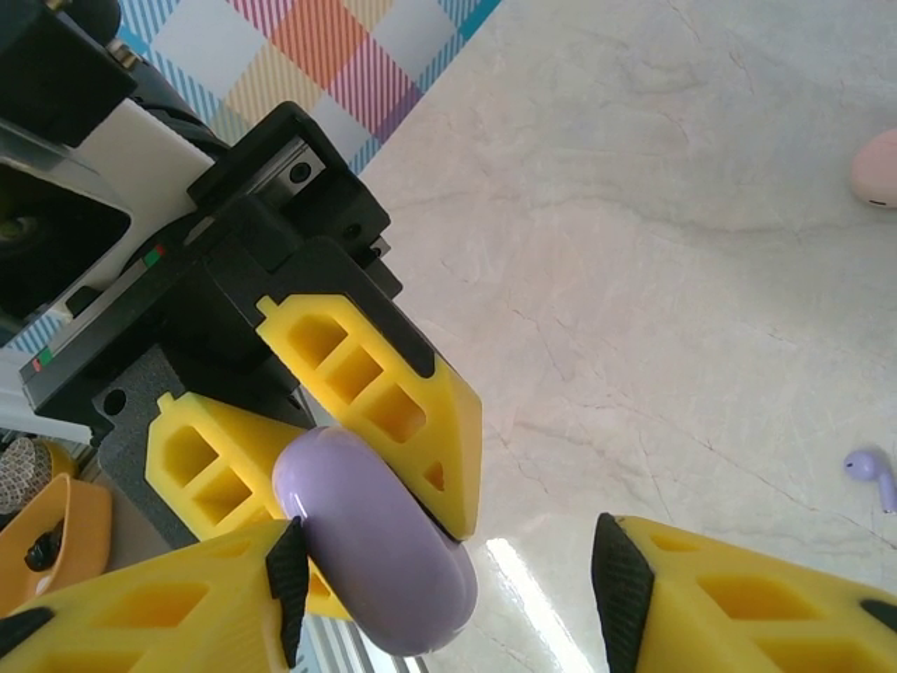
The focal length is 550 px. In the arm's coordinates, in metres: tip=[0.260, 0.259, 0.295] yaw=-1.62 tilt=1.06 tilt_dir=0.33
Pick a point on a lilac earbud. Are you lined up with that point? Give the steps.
Lilac earbud: at (866, 463)
Spot straight below the gripper: (735, 601)
Gap right in the picture ≈ 0.080 m
Gap up in the picture ≈ 0.064 m
Picture right, in the arm's axes = (cos(yaw), sin(yaw)) = (cos(-1.62), sin(-1.62)) = (-0.049, -0.999)
Picture up, in the arm's axes = (-sin(yaw), cos(yaw)) = (0.999, -0.049)
Move = gap right × picture right + gap up × picture up = 0.080 × (-0.049, -0.999) + 0.064 × (0.999, -0.049) = (0.060, -0.083) m
Target = tip + move = (0.260, 0.259) + (0.060, -0.083) = (0.320, 0.176) m
Length of the move = √(0.060² + (-0.083)²) = 0.102 m
Lined up (within 0.02 m)? 0.102 ≥ 0.02, so no
